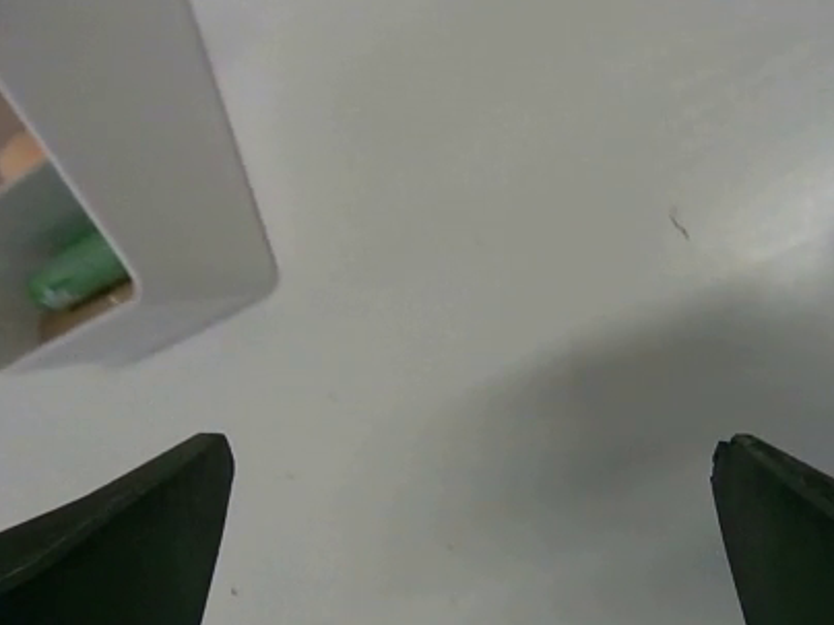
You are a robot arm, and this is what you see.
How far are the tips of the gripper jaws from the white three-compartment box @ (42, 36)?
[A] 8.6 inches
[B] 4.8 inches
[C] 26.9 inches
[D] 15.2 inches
[A] 8.6 inches
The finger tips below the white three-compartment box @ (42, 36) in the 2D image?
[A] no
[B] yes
[B] yes
